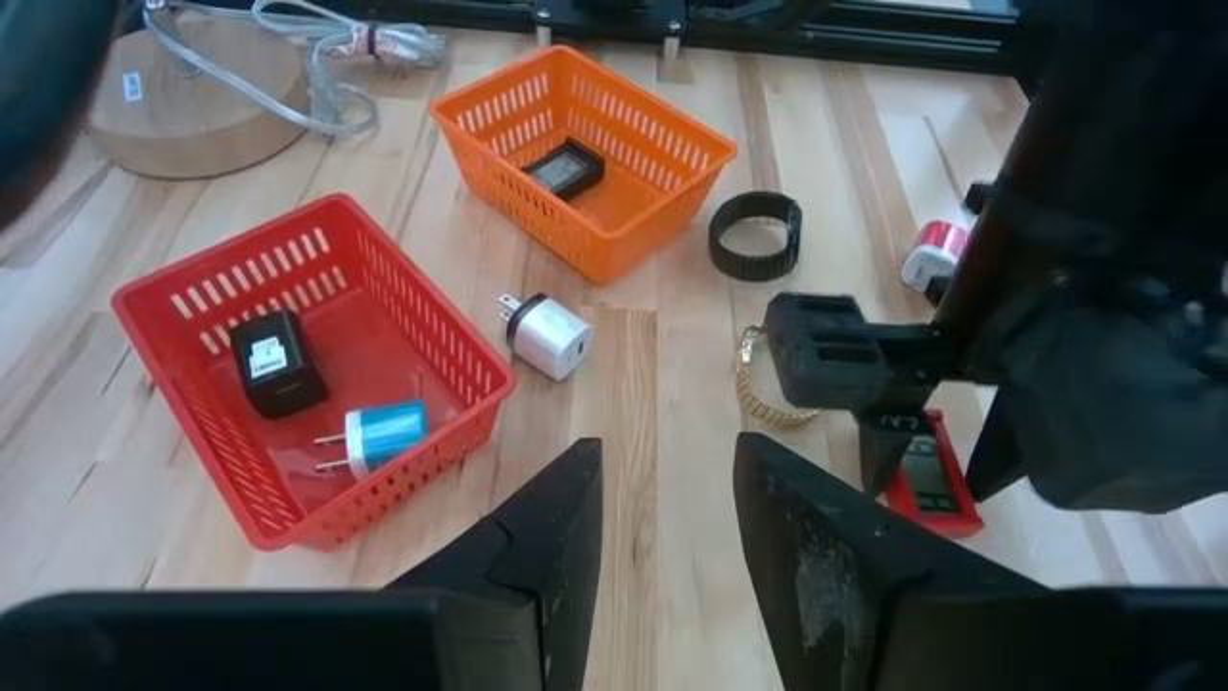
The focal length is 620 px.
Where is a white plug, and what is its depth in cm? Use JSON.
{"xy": [547, 340], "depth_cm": 30.8}
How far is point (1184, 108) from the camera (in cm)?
16.0
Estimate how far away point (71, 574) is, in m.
0.256
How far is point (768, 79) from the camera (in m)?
0.510
